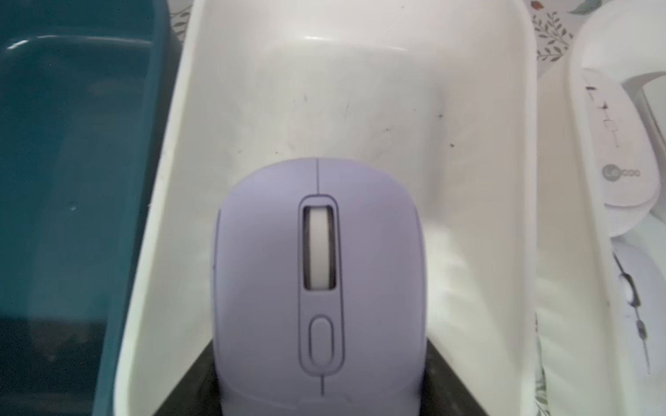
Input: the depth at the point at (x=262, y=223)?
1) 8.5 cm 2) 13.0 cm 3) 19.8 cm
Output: 1
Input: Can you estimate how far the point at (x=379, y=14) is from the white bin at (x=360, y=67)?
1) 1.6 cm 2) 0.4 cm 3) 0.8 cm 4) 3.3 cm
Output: 4
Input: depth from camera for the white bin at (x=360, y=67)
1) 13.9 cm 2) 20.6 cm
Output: 2
